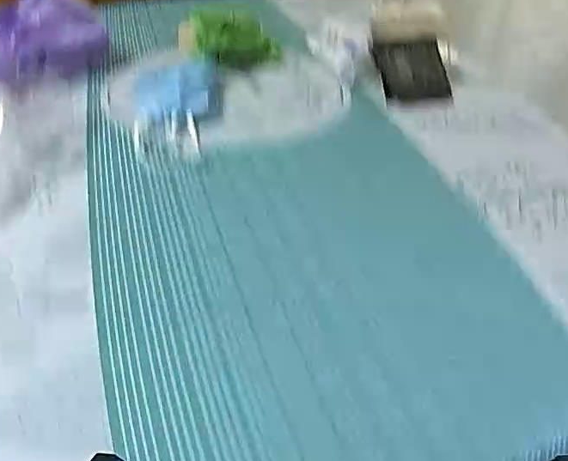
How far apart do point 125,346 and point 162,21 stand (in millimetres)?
457

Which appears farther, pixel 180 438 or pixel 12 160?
pixel 12 160

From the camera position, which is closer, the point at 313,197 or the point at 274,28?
the point at 313,197

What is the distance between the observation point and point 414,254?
280 mm

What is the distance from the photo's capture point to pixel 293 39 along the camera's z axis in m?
0.535

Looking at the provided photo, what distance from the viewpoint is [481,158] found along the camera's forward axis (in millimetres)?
375

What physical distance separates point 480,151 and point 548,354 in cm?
19.7

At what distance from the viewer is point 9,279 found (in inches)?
9.55

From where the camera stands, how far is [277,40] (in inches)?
20.68

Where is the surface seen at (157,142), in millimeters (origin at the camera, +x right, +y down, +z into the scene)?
(-85, -61, 350)

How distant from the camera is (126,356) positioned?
21.4cm

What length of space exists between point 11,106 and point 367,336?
0.344 meters

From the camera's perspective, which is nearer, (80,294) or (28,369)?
(28,369)

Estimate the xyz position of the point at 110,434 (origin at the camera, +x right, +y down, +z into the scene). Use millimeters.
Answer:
(-68, 76, 184)

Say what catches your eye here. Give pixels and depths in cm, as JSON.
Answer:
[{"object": "teal runner", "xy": [298, 294], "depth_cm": 25.0}]

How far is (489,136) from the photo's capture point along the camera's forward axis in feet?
1.340

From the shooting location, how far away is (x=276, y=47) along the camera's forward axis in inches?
18.65

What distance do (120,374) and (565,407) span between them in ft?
0.653
